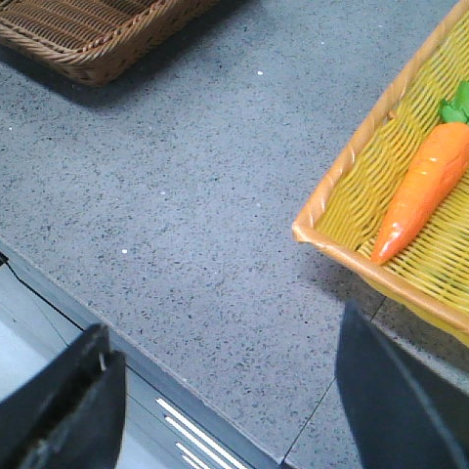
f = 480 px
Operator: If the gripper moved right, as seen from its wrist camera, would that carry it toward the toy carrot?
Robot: yes
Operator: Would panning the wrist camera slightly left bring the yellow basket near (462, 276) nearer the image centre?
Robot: no
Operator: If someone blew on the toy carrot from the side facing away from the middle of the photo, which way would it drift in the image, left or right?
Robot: left
